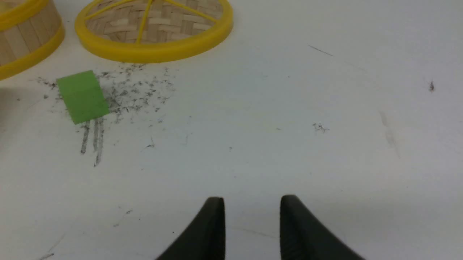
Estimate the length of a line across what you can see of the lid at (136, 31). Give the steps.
Physical size ≈ 20.4 cm
Edges: (76, 31), (230, 31)
Apparent size = 230 - 76 = 154 px
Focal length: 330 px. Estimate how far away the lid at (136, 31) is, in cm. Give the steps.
Depth = focal length · physical size / apparent size = 330 · 20.4 / 154 = 43.7 cm
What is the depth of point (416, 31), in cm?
46.3
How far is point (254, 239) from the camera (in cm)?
23.2
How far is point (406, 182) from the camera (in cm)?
26.9
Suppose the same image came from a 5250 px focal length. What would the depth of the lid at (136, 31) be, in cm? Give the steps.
Depth = focal length · physical size / apparent size = 5250 · 20.4 / 154 = 695.5 cm
